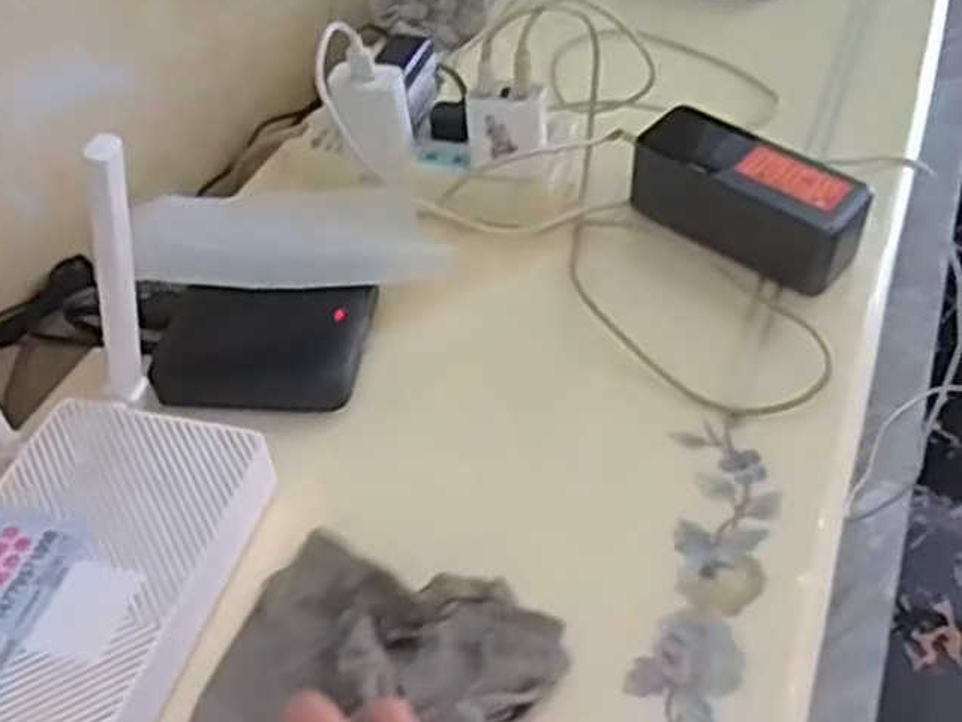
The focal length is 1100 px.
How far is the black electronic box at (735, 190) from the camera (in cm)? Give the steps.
Edges: (634, 151), (858, 249)
True span ≈ 14.1 cm
Span in the image = √((858 - 634)² + (249 - 151)²) = 244 px
Depth = focal length · true span / span in the image = 1100 · 14.1 / 244 = 63.6 cm
